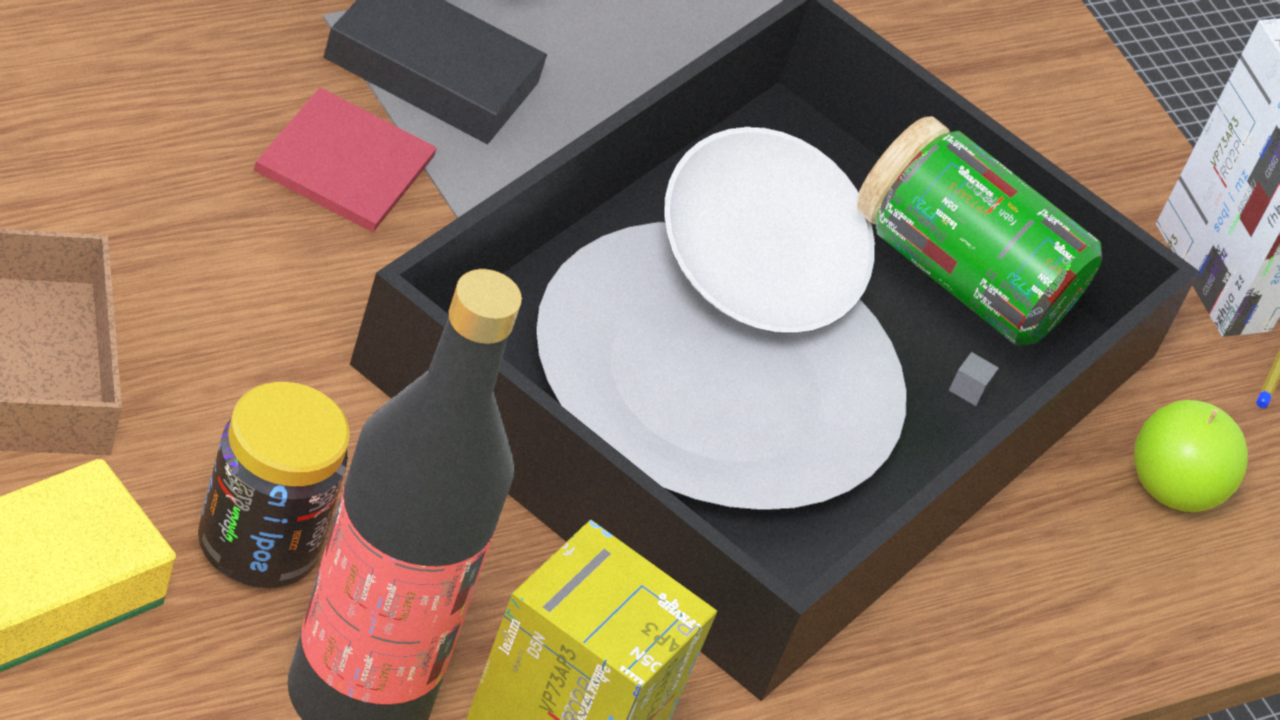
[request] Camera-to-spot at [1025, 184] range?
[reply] ~2.06 metres
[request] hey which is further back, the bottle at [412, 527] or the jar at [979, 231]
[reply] The jar
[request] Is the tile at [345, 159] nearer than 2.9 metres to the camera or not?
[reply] Yes
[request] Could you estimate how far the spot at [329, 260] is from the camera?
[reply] ~2.04 metres
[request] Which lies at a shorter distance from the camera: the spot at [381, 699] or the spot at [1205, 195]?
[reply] The spot at [381, 699]
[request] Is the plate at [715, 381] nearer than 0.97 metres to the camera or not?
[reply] No
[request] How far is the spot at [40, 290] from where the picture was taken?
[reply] ~1.96 metres
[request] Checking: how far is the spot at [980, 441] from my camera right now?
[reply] ~1.96 metres
